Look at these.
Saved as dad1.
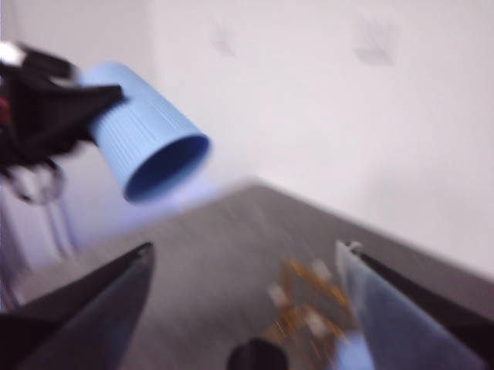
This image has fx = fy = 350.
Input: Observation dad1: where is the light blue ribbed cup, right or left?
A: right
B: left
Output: B
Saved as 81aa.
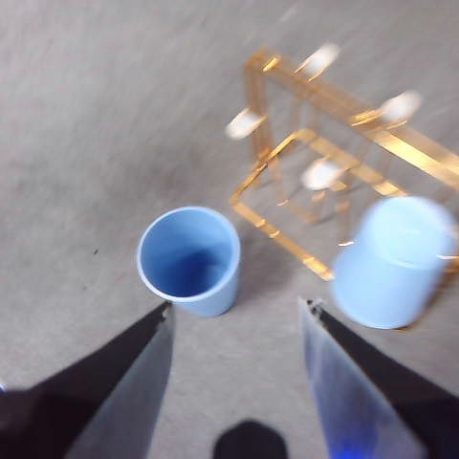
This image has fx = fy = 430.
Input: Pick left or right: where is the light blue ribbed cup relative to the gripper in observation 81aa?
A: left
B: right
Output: B
